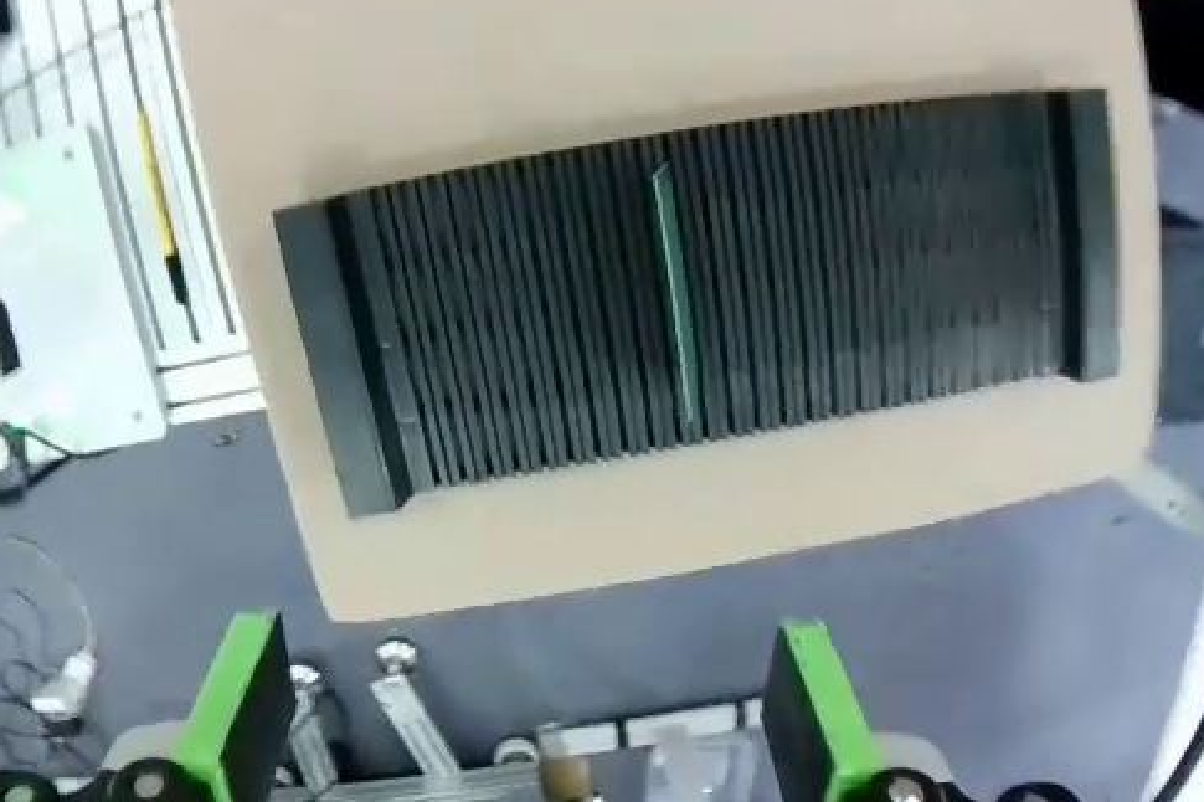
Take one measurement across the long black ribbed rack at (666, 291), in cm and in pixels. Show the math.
Real span ≈ 17.7 cm
Opposite edges: (684, 129), (741, 434)
Span in pixels = √((741 − 684)² + (434 − 129)²) = 310 px
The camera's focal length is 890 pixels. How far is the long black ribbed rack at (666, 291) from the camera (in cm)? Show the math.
Depth = focal length × real span ÷ span in pixels = 890 × 17.7 ÷ 310 = 50.8 cm
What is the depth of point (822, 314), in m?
0.484
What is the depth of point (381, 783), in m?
1.567
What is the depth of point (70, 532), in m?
1.541
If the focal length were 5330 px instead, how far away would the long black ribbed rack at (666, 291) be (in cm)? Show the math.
Depth = focal length × real span ÷ span in pixels = 5330 × 17.7 ÷ 310 = 304.3 cm
